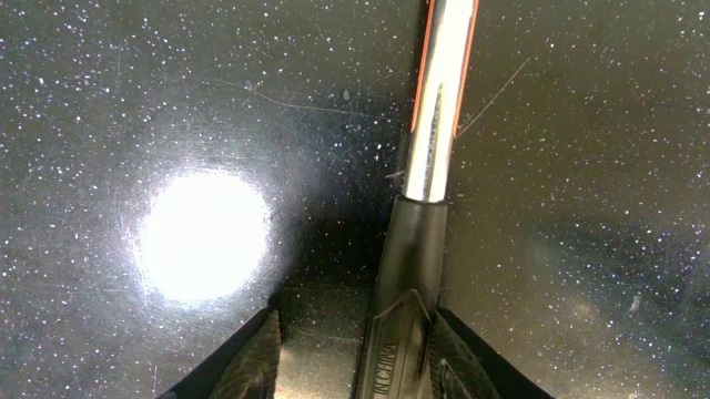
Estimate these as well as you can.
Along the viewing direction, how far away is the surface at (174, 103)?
0.086 m.
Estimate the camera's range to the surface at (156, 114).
0.087 m.
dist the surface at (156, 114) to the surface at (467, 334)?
0.087 m.
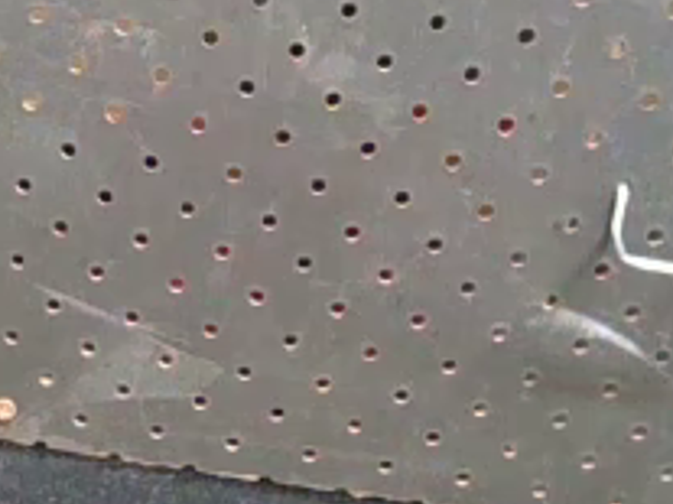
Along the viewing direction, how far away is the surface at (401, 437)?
0.356 m.
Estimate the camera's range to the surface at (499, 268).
0.341 m.
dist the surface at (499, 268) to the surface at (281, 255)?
0.068 m.
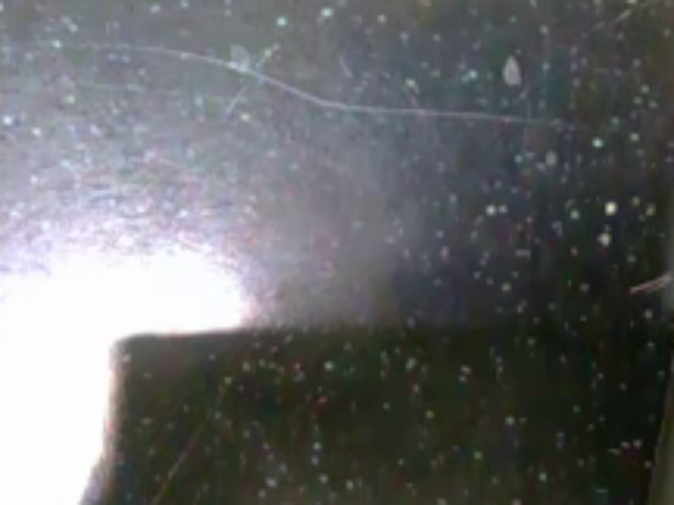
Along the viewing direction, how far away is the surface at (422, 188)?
0.090 m.
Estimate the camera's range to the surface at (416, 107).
0.089 m.
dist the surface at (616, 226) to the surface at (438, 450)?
0.026 m.
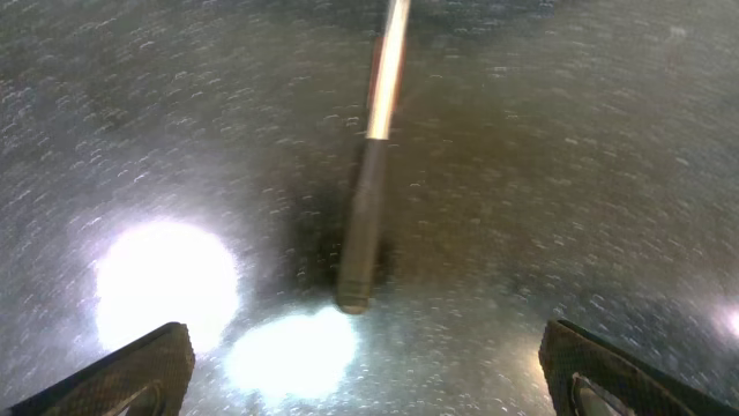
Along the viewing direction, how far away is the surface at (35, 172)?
0.165 m.
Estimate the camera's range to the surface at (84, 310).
0.168 m.
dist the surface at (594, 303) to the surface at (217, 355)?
0.197 m.
